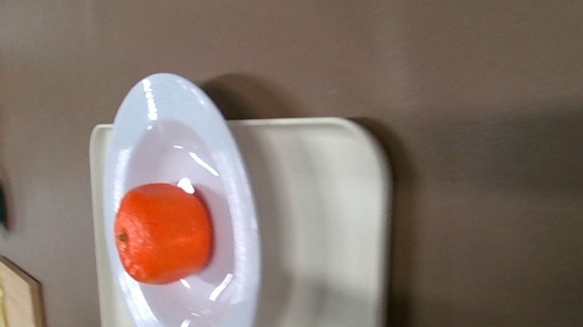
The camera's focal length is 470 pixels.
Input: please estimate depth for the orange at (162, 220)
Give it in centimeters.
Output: 32.5 cm
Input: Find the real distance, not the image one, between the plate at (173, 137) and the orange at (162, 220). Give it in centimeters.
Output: 7.8 cm
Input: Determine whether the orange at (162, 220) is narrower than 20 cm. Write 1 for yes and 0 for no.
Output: 1
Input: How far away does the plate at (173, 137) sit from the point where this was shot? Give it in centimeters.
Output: 36.9 cm
